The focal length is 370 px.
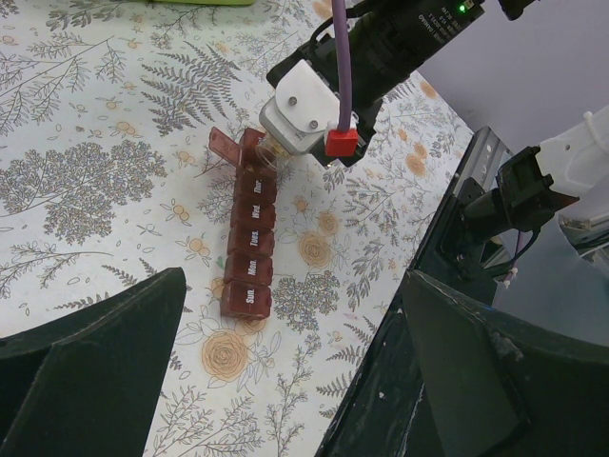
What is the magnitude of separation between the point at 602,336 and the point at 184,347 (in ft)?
2.378

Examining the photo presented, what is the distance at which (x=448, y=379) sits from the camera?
105mm

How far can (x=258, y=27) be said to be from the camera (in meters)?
0.510

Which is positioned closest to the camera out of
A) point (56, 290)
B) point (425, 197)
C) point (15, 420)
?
point (15, 420)

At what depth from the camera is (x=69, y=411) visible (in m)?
0.075

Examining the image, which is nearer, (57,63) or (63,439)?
(63,439)

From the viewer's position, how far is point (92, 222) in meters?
0.297

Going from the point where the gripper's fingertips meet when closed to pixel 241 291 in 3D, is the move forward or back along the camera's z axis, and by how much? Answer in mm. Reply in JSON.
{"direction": "forward", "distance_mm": 163}

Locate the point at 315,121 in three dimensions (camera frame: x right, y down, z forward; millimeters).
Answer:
(12, -71, 241)

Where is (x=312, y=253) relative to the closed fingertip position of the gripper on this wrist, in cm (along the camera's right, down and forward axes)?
(1.8, 0.5, 24.7)

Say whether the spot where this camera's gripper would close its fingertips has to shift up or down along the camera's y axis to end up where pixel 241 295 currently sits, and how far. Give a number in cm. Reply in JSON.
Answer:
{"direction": "down", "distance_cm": 3.5}

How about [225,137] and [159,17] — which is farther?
[159,17]

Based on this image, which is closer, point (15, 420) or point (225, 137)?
point (15, 420)

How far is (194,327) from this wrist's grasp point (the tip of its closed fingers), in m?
0.185

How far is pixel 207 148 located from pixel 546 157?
15.46 inches

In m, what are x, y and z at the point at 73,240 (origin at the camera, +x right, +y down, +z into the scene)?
(-0.172, 0.006, 0.285)

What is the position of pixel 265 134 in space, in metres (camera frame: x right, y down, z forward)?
(-0.034, -0.104, 0.398)

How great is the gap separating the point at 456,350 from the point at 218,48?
0.458 m

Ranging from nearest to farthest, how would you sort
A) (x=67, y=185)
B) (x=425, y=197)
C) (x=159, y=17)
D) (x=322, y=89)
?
(x=322, y=89) < (x=67, y=185) < (x=159, y=17) < (x=425, y=197)

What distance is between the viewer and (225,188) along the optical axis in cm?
37.5

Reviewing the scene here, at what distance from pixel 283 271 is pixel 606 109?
0.382 meters

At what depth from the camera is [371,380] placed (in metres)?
0.371

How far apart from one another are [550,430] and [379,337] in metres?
0.347

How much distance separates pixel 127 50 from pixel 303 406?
1.276 ft

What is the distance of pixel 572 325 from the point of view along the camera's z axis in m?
0.611

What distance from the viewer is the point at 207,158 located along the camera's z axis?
0.379 meters

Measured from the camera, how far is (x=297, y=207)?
41.3 centimetres
